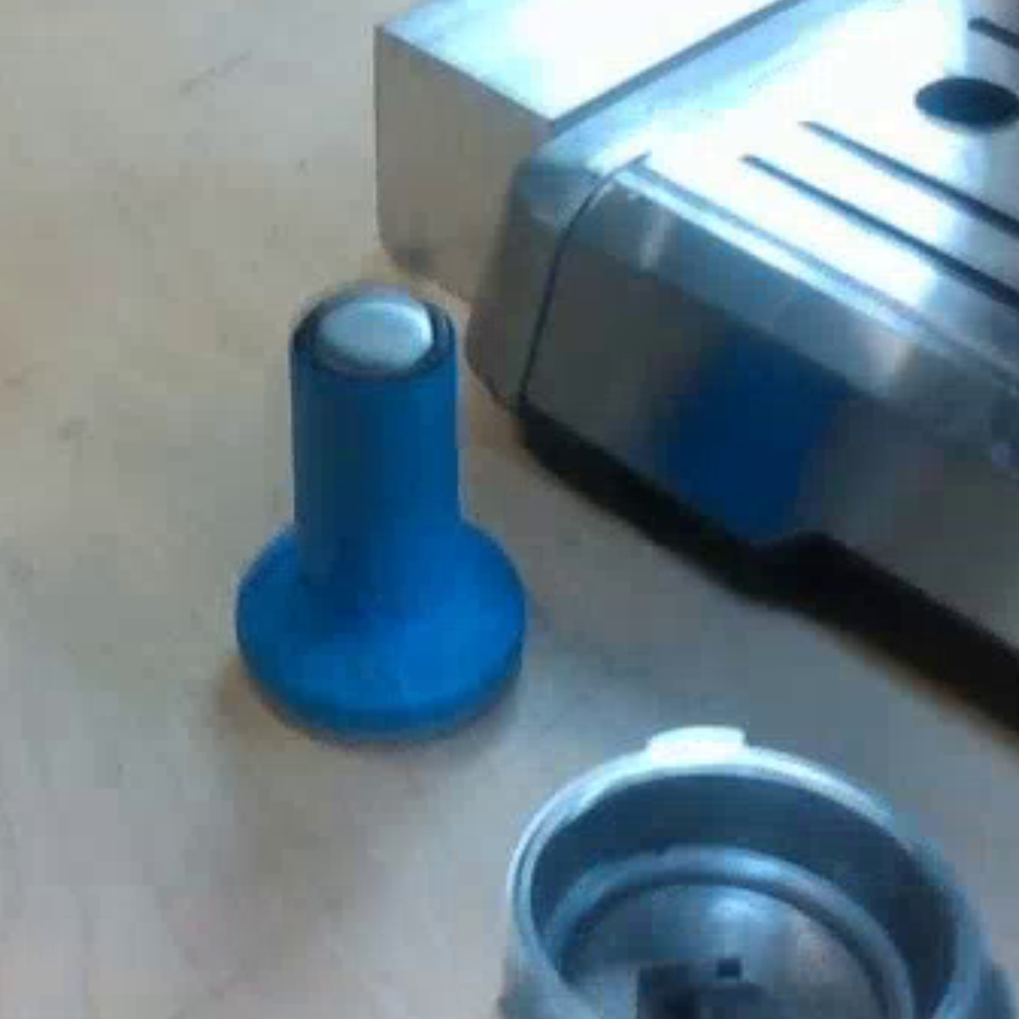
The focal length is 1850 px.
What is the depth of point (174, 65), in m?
0.469
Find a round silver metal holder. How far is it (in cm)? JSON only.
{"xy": [750, 905], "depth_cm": 26.4}
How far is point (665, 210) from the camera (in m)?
0.313
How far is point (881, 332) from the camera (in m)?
0.289
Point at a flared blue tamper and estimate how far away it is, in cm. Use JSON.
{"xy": [377, 541], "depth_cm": 29.3}
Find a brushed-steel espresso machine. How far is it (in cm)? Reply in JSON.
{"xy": [823, 298], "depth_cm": 29.5}
